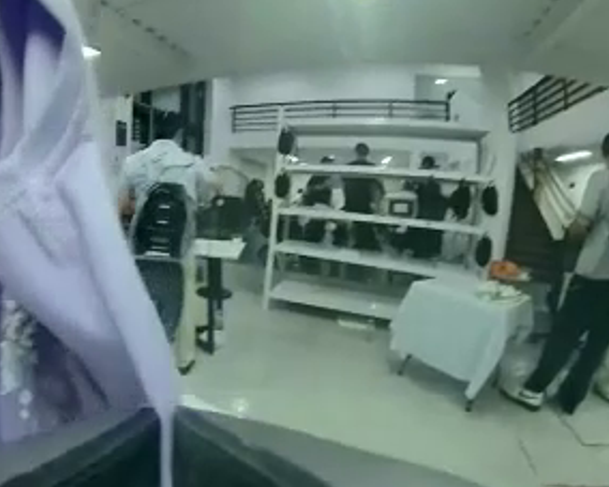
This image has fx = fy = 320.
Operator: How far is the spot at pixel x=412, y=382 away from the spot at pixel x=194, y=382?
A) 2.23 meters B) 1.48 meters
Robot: B) 1.48 meters
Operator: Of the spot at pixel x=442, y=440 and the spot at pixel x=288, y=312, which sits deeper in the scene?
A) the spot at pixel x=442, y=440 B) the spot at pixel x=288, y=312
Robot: B) the spot at pixel x=288, y=312
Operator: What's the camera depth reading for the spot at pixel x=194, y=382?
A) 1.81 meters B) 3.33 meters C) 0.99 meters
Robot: A) 1.81 meters
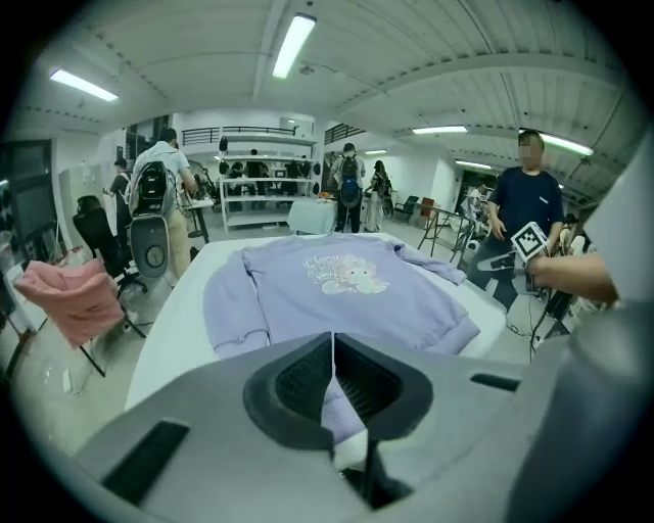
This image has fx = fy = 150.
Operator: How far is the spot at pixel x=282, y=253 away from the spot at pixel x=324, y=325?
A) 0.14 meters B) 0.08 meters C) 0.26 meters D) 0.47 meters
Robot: C) 0.26 meters
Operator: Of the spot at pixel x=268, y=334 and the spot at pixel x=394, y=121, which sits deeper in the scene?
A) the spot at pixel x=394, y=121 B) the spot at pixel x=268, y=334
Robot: A) the spot at pixel x=394, y=121
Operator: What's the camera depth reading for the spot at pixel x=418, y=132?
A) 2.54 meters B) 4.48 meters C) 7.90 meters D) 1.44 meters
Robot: A) 2.54 meters
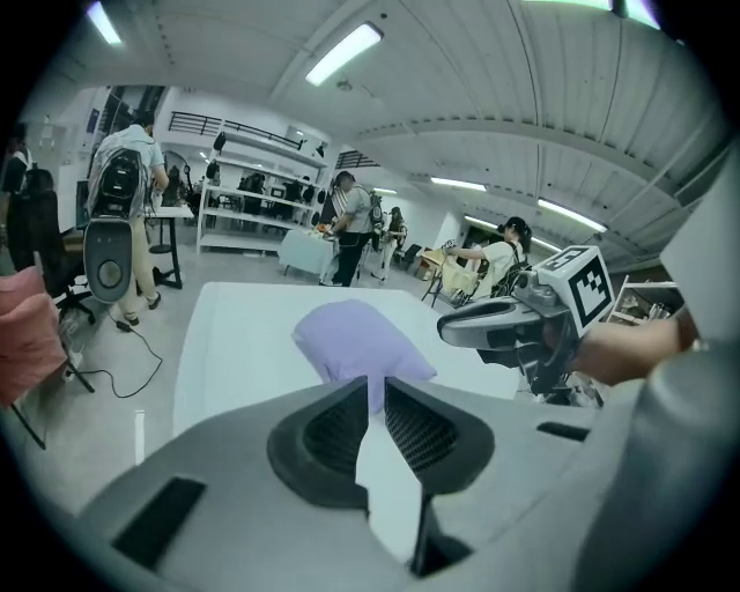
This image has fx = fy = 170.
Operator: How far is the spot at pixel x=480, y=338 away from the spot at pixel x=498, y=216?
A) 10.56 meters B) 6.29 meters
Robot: B) 6.29 meters
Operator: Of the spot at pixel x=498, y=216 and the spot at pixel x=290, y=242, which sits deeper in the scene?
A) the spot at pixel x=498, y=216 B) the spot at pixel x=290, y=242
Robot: A) the spot at pixel x=498, y=216
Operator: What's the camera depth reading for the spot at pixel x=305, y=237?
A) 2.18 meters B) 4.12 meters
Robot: A) 2.18 meters
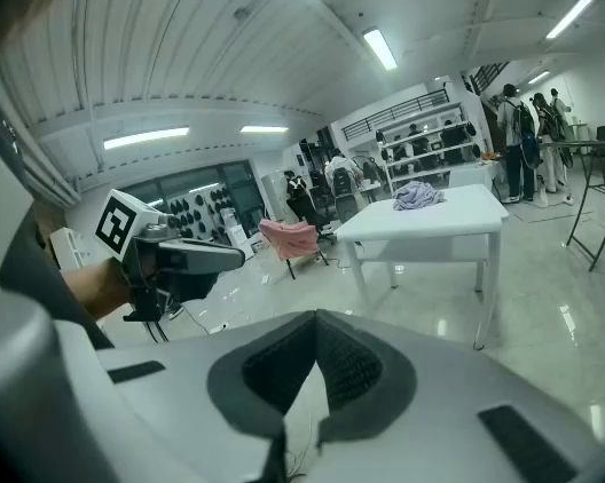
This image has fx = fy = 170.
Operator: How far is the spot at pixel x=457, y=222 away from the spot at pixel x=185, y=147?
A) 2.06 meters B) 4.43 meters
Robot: B) 4.43 meters
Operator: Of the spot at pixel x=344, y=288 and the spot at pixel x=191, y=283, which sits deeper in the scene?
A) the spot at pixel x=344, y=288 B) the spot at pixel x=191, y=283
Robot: A) the spot at pixel x=344, y=288
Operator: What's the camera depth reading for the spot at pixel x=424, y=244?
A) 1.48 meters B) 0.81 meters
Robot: B) 0.81 meters
